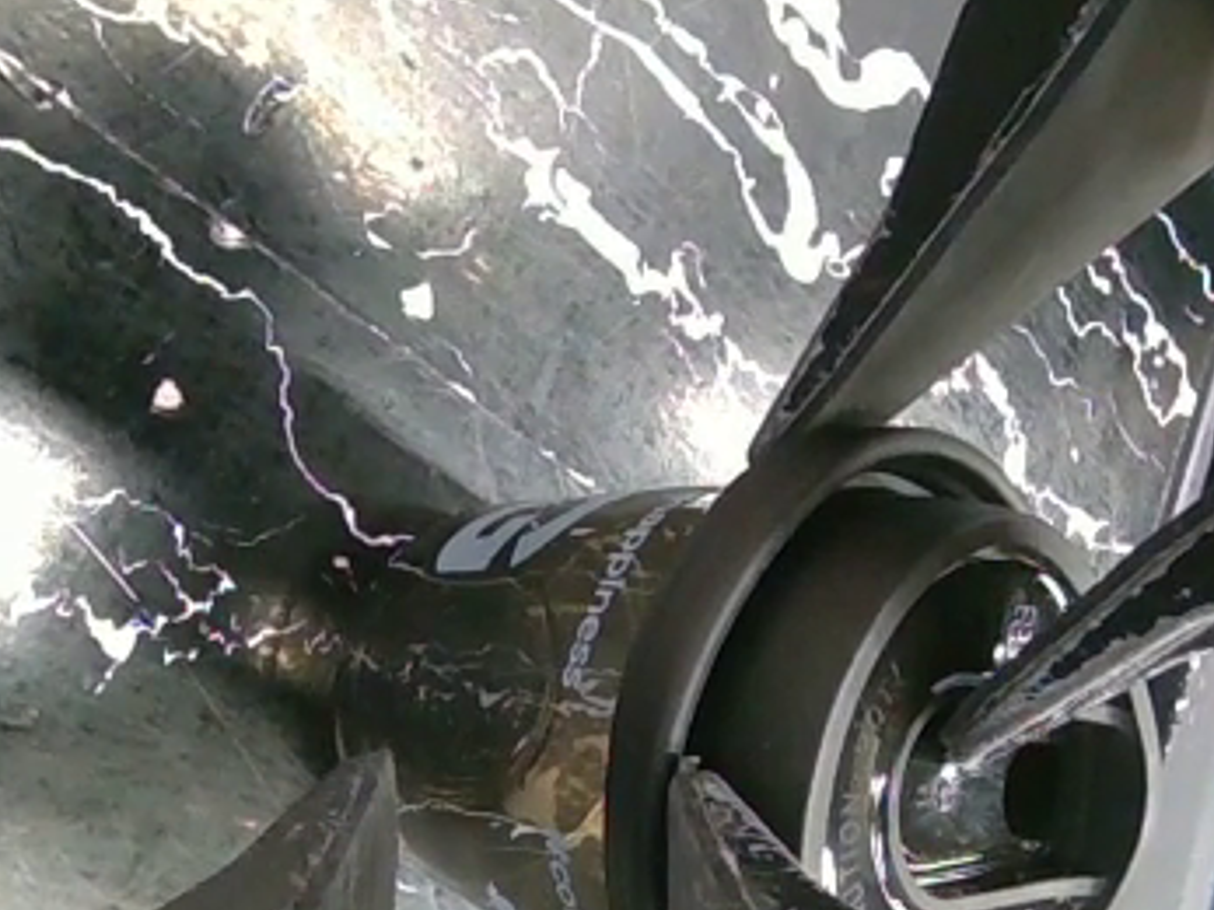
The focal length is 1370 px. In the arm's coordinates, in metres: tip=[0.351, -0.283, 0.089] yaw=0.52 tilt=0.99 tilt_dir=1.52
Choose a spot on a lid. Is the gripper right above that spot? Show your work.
Lid: pixel (827, 722)
Going straight down, the gripper lands at: (194, 710)
Offset right in the image ≈ 0.018 m
Offset up in the image ≈ 0.010 m
Image right, in the arm's axes = (cos(yaw), sin(yaw)) = (cos(0.52), sin(0.52)) = (0.868, 0.497)
Image up, in the arm's axes = (-sin(yaw), cos(yaw)) = (-0.497, 0.868)
Move = offset right × image right + offset up × image up = 0.018 × (0.868, 0.497) + 0.010 × (-0.497, 0.868) = (0.011, 0.018) m
Goal = tip + move = (0.351, -0.283) + (0.011, 0.018) = (0.362, -0.265) m
Length of the move = √(0.011² + 0.018²) = 0.021 m
Lined up (within 0.02 m)? 0.021 ≥ 0.02, so no
